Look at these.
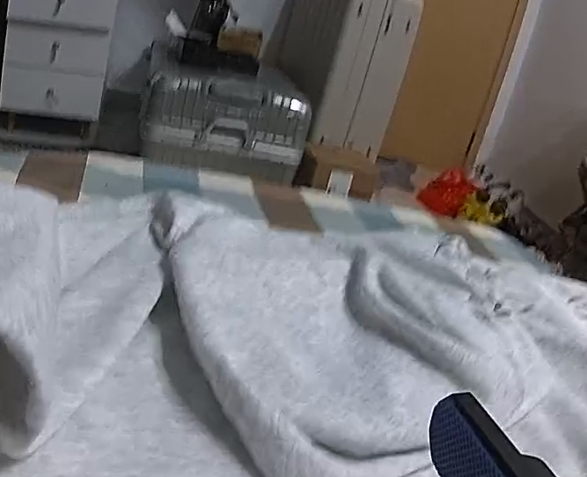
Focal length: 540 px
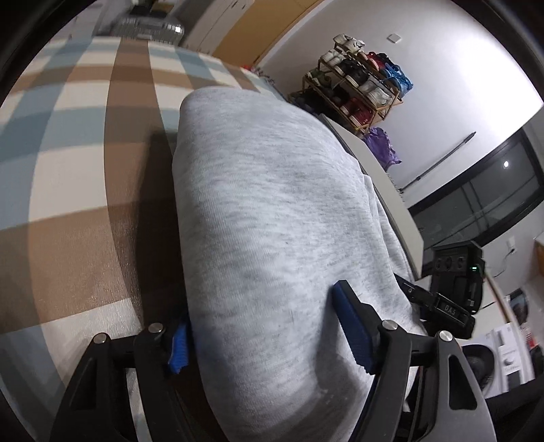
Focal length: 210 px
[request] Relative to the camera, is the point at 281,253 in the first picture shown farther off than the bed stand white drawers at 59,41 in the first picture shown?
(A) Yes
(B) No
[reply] B
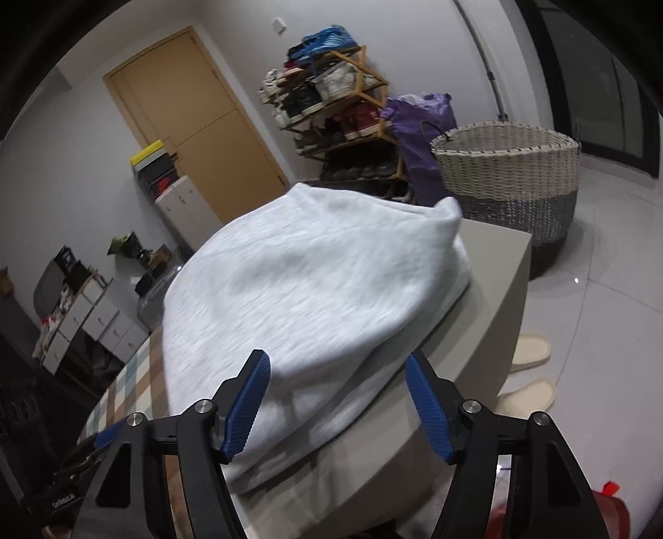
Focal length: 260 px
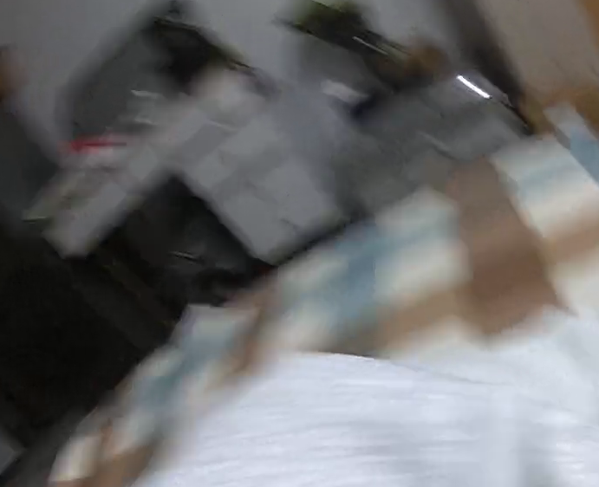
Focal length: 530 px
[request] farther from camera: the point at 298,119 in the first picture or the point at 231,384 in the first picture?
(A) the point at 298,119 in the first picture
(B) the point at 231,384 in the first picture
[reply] A
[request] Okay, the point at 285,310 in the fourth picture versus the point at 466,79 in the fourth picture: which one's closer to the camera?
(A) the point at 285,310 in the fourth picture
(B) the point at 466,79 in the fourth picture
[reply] A
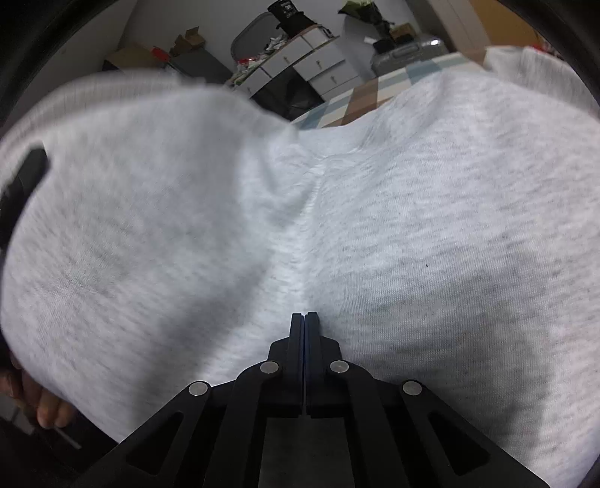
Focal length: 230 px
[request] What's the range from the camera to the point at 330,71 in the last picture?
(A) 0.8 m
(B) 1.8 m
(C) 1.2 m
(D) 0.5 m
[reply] C
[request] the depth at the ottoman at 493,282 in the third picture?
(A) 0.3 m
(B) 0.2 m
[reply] B
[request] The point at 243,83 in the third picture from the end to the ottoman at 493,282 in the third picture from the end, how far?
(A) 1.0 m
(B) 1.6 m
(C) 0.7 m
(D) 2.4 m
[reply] D
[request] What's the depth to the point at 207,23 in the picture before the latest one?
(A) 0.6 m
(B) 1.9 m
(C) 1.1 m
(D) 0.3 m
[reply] B
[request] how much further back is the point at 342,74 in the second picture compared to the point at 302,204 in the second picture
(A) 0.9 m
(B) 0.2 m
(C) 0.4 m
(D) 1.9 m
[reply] A
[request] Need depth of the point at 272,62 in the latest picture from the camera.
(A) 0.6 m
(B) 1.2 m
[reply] B
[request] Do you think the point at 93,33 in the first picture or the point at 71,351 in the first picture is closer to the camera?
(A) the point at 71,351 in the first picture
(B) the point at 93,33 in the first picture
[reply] A
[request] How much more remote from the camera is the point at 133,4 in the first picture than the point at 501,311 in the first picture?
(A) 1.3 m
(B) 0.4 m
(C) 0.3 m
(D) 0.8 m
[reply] A
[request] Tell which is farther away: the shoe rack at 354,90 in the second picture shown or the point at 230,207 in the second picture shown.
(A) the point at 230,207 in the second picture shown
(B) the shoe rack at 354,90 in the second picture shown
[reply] B
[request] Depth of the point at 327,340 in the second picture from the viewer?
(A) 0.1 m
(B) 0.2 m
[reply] A
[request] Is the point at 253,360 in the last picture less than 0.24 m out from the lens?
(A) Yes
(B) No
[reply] A
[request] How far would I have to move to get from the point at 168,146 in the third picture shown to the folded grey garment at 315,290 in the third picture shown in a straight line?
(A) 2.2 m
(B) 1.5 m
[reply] A
